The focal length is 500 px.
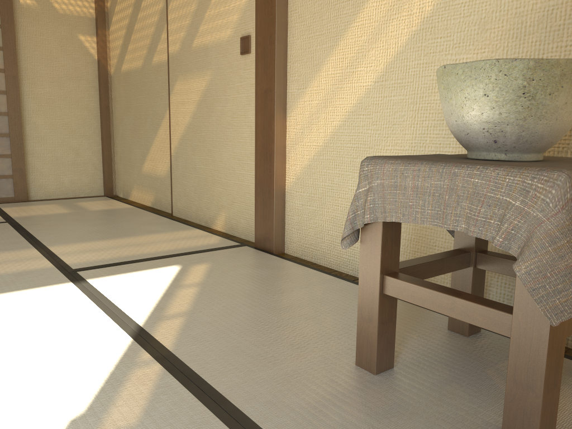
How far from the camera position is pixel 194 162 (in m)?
3.52

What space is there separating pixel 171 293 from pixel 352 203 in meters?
1.00

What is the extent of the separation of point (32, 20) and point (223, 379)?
4279 mm

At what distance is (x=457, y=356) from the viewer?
4.84 ft

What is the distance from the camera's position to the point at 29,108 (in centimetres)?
447

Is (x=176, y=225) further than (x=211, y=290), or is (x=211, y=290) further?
(x=176, y=225)

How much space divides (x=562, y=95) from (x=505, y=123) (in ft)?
0.42

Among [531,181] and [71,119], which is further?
[71,119]

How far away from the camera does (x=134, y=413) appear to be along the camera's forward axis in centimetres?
116

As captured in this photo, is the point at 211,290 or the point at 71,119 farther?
the point at 71,119

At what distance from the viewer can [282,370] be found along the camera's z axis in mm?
1374

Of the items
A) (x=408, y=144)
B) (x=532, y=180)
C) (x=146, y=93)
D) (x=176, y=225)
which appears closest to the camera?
(x=532, y=180)

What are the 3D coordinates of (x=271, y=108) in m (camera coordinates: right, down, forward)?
(-0.08, -0.55, 2.59)

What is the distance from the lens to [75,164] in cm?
477

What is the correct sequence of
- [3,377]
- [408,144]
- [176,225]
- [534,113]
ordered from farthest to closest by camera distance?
1. [176,225]
2. [408,144]
3. [3,377]
4. [534,113]

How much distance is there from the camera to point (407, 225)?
2.04 metres

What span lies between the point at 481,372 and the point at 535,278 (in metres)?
0.55

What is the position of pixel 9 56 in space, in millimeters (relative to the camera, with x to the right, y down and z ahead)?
(-2353, -1349, 4220)

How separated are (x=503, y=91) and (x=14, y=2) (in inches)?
178

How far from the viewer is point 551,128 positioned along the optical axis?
112 centimetres

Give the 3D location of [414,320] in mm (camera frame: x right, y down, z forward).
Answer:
(456, 375, 1756)

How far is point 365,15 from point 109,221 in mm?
2324

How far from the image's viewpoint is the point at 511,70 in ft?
3.51
